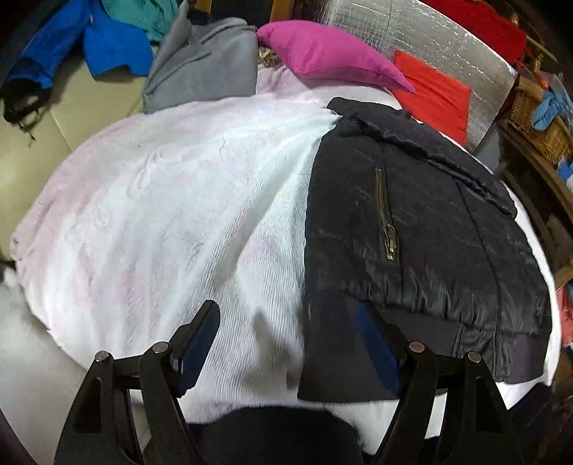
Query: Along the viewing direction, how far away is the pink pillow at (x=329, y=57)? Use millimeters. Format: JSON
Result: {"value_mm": 367}
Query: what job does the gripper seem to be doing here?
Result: probably folding or tidying clothes
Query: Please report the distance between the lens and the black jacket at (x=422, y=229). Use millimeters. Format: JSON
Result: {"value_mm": 203}
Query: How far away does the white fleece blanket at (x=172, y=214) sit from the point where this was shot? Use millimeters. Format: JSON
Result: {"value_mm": 203}
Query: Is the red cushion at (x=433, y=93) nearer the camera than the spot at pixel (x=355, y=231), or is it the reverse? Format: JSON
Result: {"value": "spot at pixel (x=355, y=231)"}
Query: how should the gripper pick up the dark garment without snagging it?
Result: pinch a fold of the fabric gently, away from the zipper, and lift slowly.
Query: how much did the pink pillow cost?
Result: can't tell from a photo
